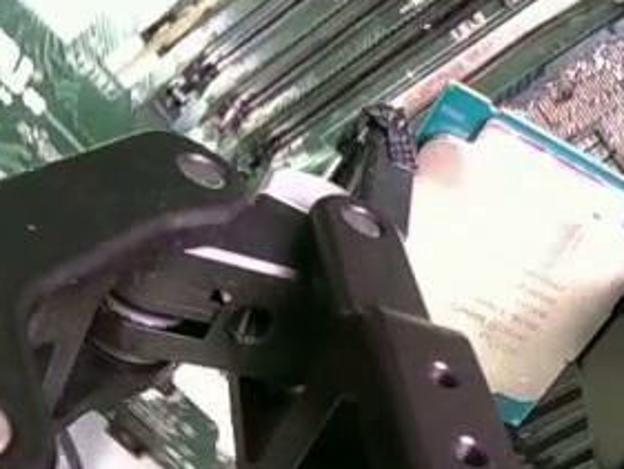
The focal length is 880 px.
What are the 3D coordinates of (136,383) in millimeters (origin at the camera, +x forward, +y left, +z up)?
(108, 21, -18)

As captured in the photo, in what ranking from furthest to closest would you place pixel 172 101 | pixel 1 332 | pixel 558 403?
pixel 558 403
pixel 172 101
pixel 1 332

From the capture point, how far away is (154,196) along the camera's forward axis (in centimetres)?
10.3

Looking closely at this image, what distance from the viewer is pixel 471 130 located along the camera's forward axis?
0.144 meters

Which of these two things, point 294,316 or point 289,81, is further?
point 289,81

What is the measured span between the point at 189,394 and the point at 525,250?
0.418ft

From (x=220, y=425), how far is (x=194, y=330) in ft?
0.475

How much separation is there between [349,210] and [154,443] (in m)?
0.159

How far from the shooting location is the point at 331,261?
10.6 cm

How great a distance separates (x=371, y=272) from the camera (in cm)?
10.6

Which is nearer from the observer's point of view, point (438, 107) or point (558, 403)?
point (438, 107)

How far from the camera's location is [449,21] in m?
0.187

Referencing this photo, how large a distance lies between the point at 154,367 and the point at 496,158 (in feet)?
0.219

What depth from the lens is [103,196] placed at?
99 millimetres

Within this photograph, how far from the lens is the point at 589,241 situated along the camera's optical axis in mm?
146

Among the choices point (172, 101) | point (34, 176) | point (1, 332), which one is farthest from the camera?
point (172, 101)

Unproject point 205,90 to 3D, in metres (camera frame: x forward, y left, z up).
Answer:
(0.196, 0.022, 0.030)

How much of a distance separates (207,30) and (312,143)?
3.3cm

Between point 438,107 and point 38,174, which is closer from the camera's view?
point 38,174

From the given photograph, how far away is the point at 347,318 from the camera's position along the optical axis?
3.79 inches

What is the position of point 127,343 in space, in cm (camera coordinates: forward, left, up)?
(10.7, 2.1, -1.3)

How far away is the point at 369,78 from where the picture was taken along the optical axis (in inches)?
7.73

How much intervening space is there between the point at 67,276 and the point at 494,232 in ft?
0.266
